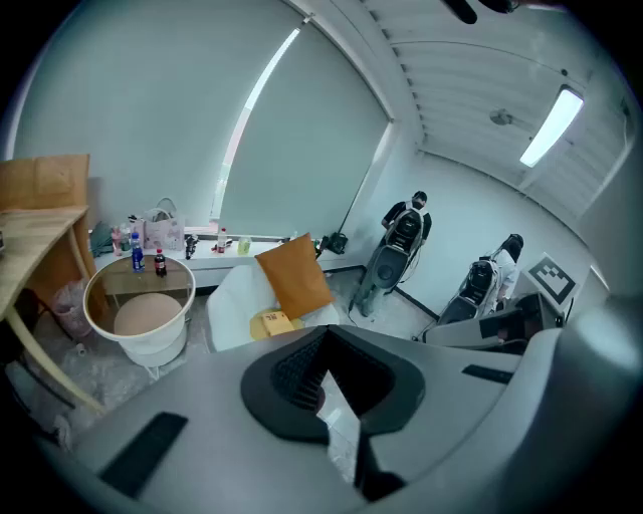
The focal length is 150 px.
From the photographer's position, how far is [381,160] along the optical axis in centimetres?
199.1

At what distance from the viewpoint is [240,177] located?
104.1 cm

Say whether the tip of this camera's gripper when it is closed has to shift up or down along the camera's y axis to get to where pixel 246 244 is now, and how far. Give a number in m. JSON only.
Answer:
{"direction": "up", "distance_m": 0.141}

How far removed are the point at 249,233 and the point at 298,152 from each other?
90.0 cm

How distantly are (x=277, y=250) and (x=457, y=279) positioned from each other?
9.754 feet

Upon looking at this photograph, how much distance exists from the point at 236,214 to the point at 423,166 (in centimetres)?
327.2

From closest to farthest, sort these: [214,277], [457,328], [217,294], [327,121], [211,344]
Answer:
[457,328]
[211,344]
[217,294]
[214,277]
[327,121]

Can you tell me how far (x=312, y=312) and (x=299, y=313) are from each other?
0.139 meters

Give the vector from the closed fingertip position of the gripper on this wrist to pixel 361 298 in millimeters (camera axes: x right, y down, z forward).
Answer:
(492, 532, 1844)

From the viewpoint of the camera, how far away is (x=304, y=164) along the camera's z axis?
4.486 ft

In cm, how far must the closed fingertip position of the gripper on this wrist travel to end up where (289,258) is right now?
91.2

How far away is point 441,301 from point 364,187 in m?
2.487

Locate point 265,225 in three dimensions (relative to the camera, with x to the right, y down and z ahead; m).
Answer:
(-0.578, -0.296, 1.452)

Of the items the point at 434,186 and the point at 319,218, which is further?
the point at 434,186

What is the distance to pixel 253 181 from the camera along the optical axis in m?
1.132

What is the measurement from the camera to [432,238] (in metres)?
2.451

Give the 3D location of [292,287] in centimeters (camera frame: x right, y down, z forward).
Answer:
(-20.2, 21.6, 97.6)

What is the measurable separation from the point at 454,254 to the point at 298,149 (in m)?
2.892

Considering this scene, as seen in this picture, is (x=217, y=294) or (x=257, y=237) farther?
(x=257, y=237)

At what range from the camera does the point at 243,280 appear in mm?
915

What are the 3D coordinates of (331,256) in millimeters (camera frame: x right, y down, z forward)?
(111, 25, 2276)

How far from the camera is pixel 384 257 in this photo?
1.602 m

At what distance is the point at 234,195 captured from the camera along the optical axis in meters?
1.085

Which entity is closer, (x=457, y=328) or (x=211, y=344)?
(x=457, y=328)

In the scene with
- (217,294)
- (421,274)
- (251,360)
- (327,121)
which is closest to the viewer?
(251,360)

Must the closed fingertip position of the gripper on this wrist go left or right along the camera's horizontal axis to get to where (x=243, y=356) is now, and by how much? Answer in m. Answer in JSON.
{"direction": "left", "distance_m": 0.048}

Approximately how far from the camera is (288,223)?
163.7 centimetres
